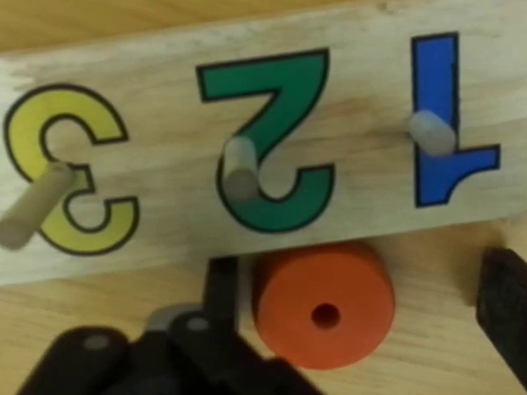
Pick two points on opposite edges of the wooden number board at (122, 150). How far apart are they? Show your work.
True size ≈ 5.5 cm
Edges: (107, 41), (139, 268)
Apparent size = √((139 − 107)² + (268 − 41)²) = 229 px
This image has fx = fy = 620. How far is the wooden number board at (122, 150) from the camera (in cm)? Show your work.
Depth = focal length × true size ÷ apparent size = 620 × 5.5 ÷ 229 = 14.9 cm
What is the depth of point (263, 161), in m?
0.143
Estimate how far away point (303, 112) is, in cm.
13.9
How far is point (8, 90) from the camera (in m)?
0.136
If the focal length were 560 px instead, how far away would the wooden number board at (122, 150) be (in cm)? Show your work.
Depth = focal length × true size ÷ apparent size = 560 × 5.5 ÷ 229 = 13.4 cm
